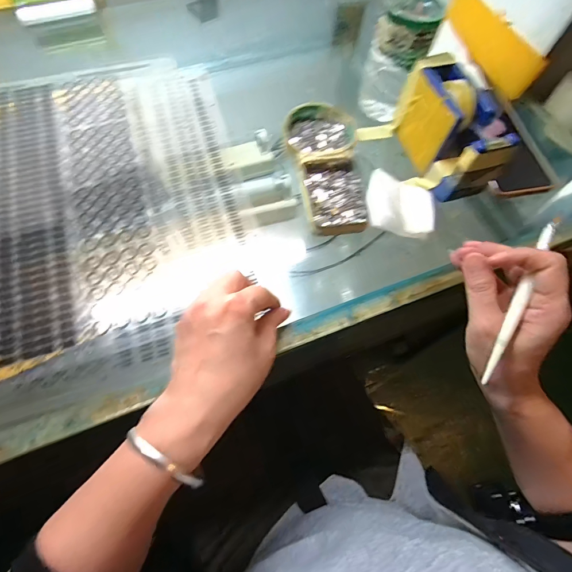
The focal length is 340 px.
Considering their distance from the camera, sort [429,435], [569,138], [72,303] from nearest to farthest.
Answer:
[72,303] → [569,138] → [429,435]

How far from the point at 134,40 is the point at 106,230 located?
49.6 cm

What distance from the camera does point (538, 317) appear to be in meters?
0.247

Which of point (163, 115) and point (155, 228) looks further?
point (163, 115)

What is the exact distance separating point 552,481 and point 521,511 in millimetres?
46

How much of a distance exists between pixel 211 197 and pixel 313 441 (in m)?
0.323

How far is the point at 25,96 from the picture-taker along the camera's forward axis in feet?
1.385

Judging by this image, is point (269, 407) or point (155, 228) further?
point (269, 407)

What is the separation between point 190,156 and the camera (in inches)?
15.45

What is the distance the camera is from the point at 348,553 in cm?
21.7

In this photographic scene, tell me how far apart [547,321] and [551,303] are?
0.013 metres

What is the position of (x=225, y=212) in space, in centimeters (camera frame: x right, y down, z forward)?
(-6.3, -7.7, 36.0)

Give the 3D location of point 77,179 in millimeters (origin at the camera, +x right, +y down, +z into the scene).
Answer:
(-224, -115, 371)

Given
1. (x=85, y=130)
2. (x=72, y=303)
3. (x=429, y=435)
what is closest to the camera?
(x=72, y=303)

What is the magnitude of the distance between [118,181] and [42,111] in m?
0.148

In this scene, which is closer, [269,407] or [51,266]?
[51,266]

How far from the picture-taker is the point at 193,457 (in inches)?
8.45

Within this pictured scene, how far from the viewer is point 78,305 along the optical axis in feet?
1.014

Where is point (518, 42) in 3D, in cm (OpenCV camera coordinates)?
(29.6, -30.9, 43.9)

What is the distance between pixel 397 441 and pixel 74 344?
1.359 feet

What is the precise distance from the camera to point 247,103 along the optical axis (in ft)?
2.438

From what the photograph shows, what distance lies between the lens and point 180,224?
35.1 cm

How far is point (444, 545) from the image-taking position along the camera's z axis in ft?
0.683
